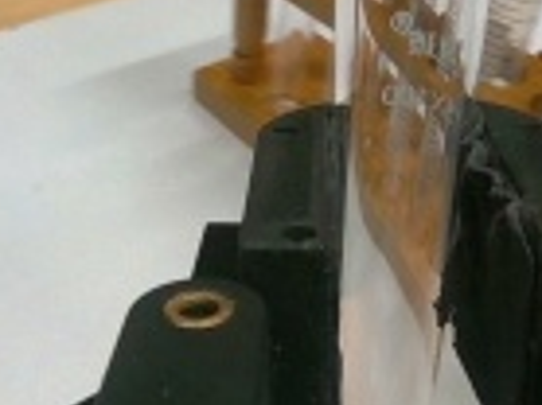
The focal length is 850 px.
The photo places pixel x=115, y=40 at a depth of 41 cm.
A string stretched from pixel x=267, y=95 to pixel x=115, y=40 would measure 10 cm.
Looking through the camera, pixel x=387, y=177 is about 8 cm away.
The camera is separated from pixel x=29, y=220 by 32 cm.
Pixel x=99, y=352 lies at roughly 27 cm from the camera.
